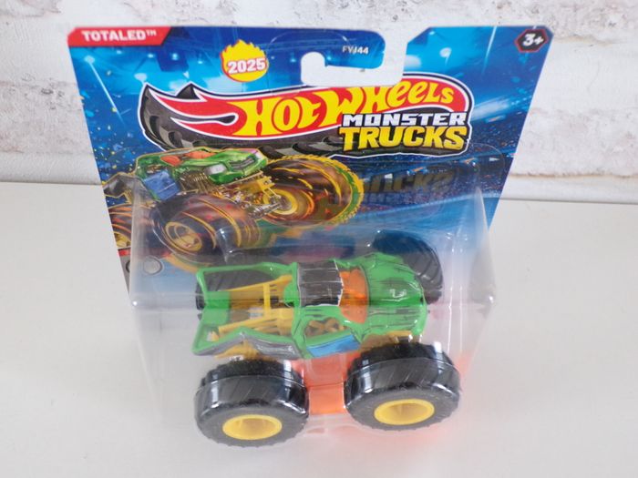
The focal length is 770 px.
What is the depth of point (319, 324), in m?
0.245
